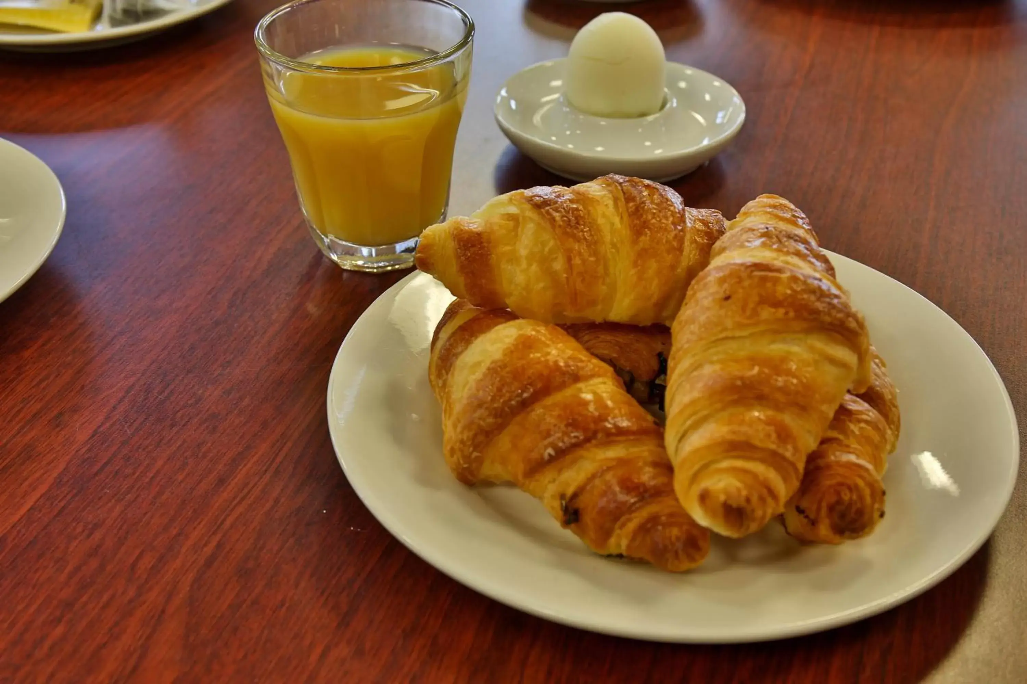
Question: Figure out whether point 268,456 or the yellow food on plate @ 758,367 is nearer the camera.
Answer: The yellow food on plate @ 758,367, I think.

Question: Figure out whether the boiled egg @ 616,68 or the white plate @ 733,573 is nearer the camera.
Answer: The white plate, I think.

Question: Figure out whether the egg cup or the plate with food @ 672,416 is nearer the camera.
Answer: The plate with food, I think.

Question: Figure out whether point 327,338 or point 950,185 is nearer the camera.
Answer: Point 327,338, I think.

